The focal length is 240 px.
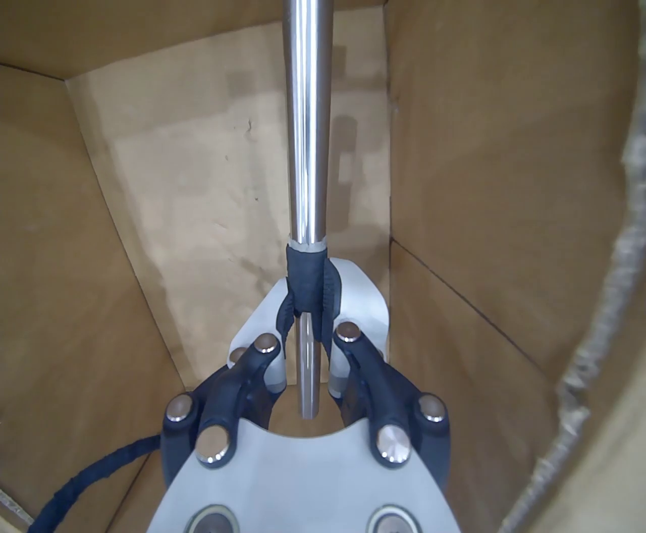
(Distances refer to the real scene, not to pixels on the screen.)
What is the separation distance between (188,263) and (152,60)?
14.5 cm

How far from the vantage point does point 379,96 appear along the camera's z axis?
0.155m

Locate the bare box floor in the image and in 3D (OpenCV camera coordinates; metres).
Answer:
(202, 192), at (-0.086, -0.054, 0.182)

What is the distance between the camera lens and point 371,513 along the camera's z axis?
0.044 metres

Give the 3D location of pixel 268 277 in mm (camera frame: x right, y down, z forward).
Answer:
(-40, 12, 206)

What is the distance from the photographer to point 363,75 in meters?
0.151

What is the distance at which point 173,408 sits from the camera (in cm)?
6.8

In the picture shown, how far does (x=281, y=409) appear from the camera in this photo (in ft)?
0.756

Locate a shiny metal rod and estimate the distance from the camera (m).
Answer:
(307,126), 0.083 m

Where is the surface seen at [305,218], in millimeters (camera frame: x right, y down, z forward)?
(-5, -18, 101)

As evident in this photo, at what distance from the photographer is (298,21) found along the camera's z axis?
0.068 m

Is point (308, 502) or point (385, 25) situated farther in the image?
point (385, 25)

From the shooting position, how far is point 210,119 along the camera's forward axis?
0.163 metres

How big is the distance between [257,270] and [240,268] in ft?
0.046

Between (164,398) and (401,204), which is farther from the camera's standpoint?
(164,398)

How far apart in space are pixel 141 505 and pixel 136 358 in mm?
108

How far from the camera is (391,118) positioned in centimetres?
15.6

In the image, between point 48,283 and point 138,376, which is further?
point 138,376

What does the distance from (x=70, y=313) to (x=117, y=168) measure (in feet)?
0.349
